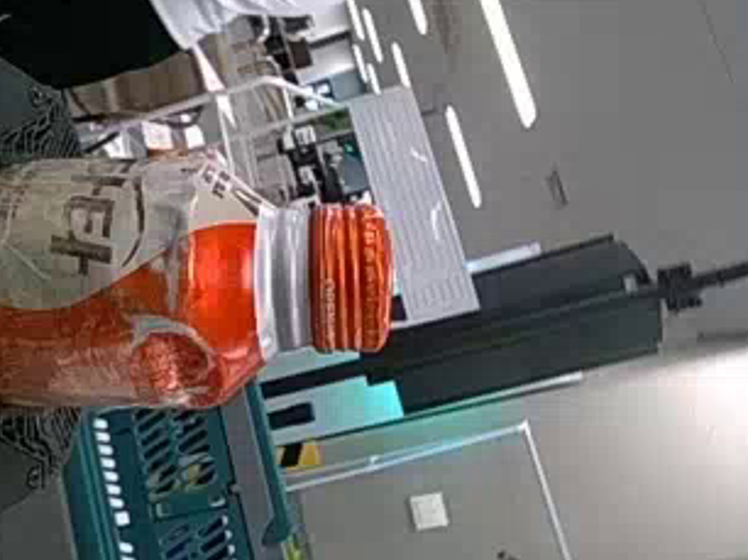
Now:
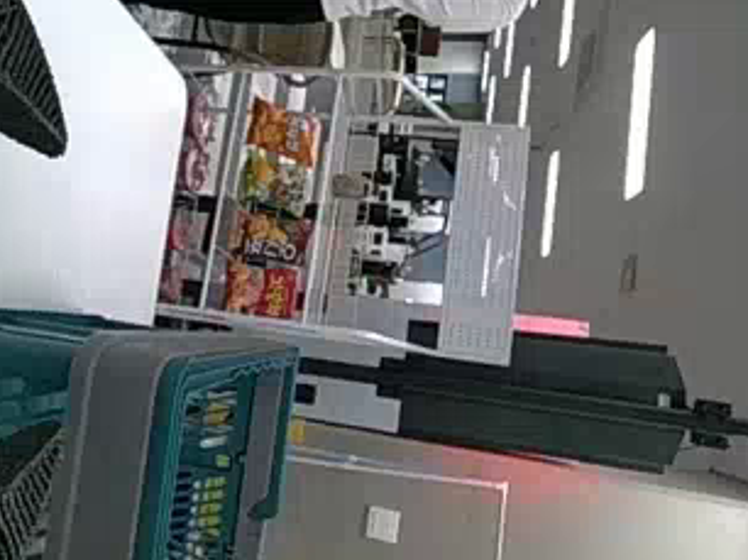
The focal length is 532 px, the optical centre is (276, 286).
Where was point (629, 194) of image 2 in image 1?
[527, 123]
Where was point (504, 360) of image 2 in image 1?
[474, 304]
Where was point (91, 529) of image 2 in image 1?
out of view
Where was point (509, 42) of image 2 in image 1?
[370, 30]
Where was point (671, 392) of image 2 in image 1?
[633, 272]
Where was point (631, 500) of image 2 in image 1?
[643, 391]
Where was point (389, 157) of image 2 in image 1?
[304, 169]
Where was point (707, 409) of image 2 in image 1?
[670, 276]
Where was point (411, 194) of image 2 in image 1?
[338, 195]
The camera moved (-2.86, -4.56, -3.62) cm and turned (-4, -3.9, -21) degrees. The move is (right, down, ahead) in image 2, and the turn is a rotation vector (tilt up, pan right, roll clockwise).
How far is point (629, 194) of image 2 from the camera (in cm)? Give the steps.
Same point in image 1: (527, 123)
Lens distortion: small
Corrected for the turn = (527, 123) rotated by (4, 3.9, 21) degrees = (629, 190)
Disparity in y = 190 - 194 = -4 px, too small to triangulate
Depth ≈ 393.2 cm
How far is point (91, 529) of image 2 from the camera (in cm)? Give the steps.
Same point in image 1: out of view, so can't triangulate
Depth ≈ 26.0 cm
